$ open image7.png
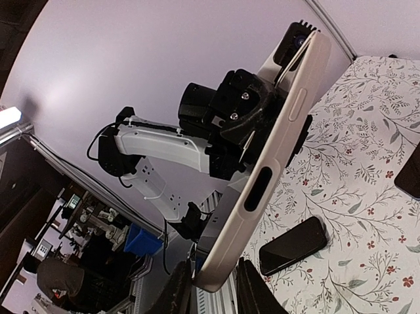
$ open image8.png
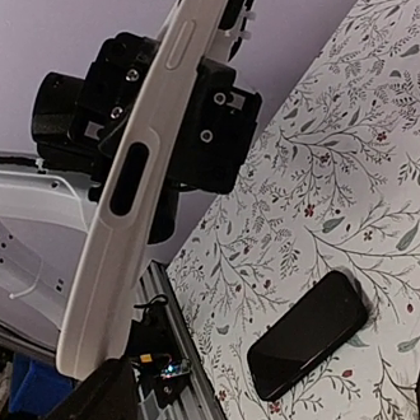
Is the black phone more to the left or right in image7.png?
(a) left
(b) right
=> (b) right
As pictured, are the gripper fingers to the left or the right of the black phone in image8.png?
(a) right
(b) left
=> (b) left
